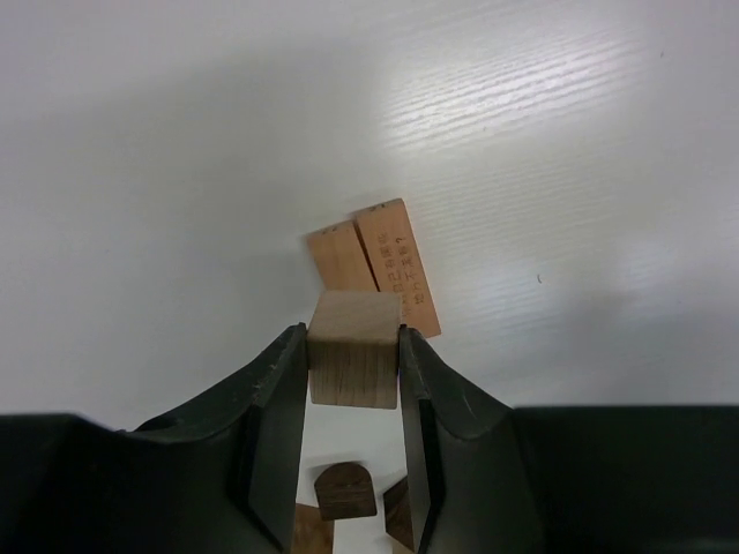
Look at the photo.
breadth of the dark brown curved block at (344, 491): 33 millimetres
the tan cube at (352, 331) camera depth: 138 millimetres
